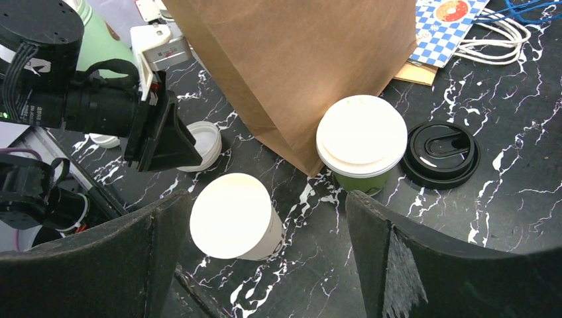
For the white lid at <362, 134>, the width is 8.7 centimeters.
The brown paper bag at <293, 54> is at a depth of 25.1 centimeters.
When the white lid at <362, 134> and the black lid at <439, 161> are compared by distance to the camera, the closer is the white lid.
